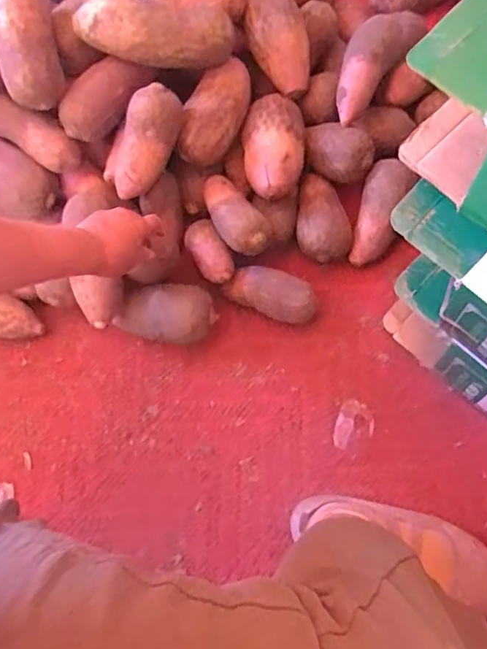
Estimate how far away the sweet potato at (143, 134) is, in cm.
72.7
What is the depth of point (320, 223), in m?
0.771
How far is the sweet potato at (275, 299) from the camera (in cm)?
77.3
